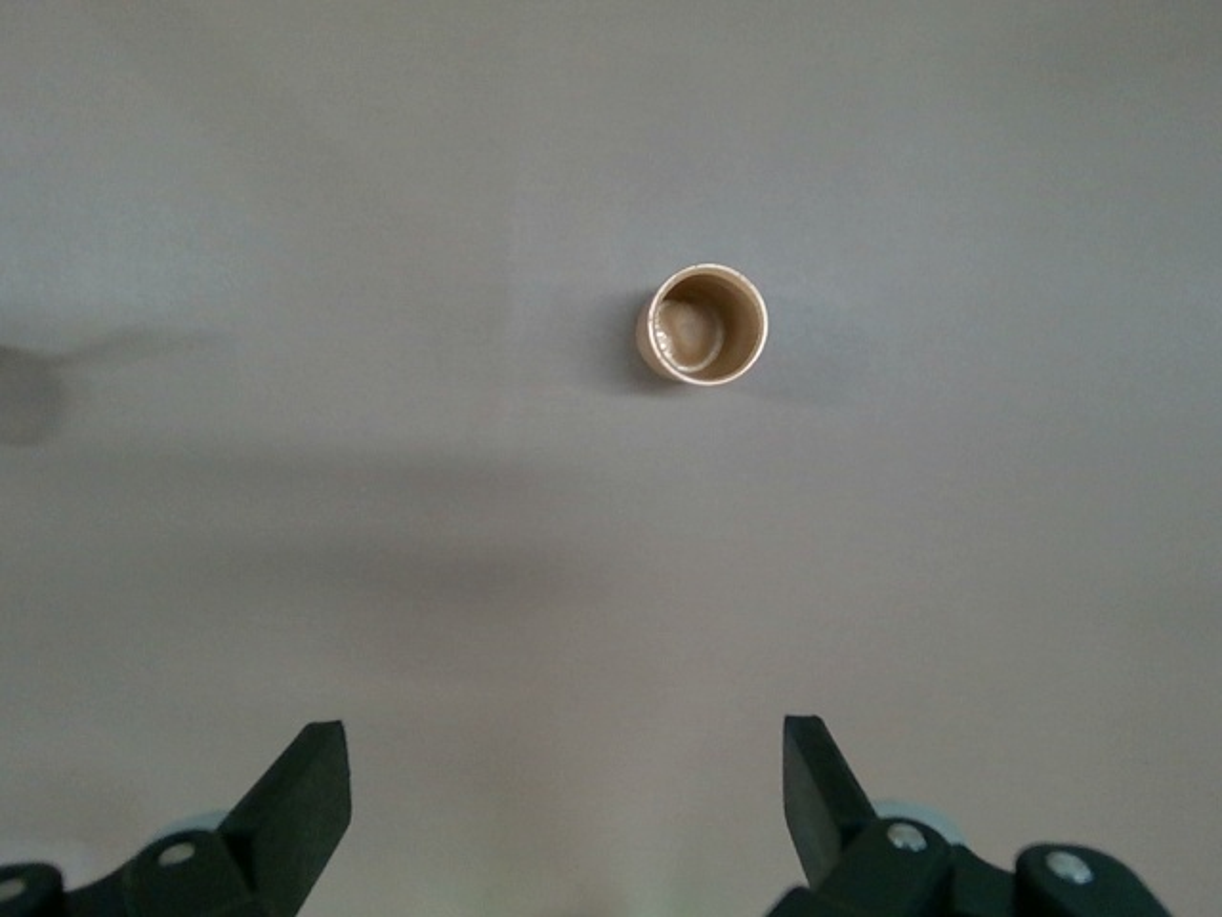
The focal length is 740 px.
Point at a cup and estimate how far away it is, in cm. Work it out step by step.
Position in the image: (701, 329)
Opposite edges: (658, 373), (750, 282)
Span in pixels = √((750 − 658)² + (373 − 282)²) = 129 px
True span ≈ 9.8 cm
Depth = focal length × true span ÷ span in pixels = 740 × 9.8 ÷ 129 = 56.2 cm
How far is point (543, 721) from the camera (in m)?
0.659
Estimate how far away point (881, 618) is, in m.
0.654
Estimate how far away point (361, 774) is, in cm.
66.1
